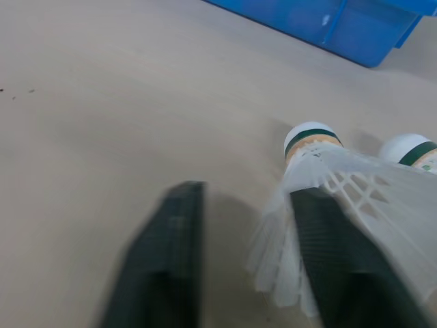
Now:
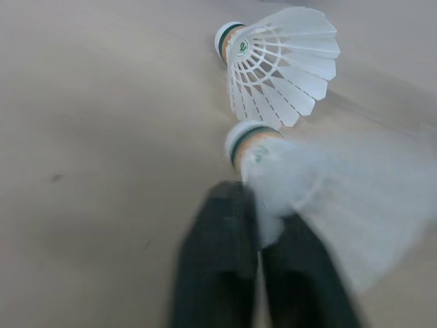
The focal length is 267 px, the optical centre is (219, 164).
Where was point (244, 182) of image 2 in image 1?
moved
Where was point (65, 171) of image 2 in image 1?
out of view
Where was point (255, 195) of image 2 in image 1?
moved
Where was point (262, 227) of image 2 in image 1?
moved
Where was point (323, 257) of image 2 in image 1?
on the gripper
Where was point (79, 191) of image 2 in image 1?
out of view
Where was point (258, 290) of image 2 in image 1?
on the gripper
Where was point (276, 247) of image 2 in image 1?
on the gripper
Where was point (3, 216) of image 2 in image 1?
out of view
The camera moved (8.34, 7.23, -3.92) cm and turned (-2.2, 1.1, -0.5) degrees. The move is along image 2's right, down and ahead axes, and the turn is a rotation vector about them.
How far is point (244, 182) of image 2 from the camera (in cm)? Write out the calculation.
Same point in image 1: it moved, so can't triangulate
Estimated depth ~ 9.2 cm
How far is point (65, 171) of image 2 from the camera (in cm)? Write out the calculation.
Same point in image 1: out of view, so can't triangulate
Estimated depth ~ 11.5 cm
